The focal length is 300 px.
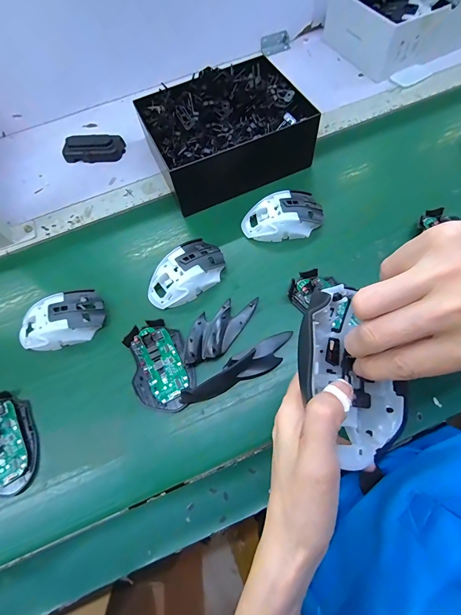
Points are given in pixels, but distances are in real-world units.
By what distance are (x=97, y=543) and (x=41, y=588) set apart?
6.2cm

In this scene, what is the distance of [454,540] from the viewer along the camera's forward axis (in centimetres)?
20.0

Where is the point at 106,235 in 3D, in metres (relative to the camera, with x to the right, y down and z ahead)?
(-0.197, -0.114, 0.480)

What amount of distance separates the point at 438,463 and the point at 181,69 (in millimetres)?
964

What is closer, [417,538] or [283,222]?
[417,538]

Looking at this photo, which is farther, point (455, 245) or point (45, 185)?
point (45, 185)

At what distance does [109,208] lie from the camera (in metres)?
0.50

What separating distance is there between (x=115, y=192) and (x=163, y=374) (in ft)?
1.08

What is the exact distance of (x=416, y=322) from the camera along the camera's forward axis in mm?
142

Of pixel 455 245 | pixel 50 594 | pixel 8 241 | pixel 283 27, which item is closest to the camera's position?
pixel 455 245

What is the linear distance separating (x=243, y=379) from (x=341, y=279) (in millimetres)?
191

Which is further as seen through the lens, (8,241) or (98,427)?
(8,241)

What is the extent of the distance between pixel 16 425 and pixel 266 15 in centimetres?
90.1

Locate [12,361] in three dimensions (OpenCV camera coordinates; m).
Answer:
(-0.289, 0.071, 0.403)

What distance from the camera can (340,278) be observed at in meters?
0.41

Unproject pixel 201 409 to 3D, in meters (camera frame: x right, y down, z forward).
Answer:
(-0.034, 0.120, 0.357)

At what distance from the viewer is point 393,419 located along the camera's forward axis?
0.20 m

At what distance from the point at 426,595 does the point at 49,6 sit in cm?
111.6

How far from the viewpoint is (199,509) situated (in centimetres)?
31.7

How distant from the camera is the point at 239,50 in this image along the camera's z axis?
0.74 meters

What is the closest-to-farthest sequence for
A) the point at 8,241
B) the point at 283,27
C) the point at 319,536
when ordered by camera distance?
the point at 319,536, the point at 8,241, the point at 283,27

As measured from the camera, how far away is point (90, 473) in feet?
1.10

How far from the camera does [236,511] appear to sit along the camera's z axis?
1.028ft
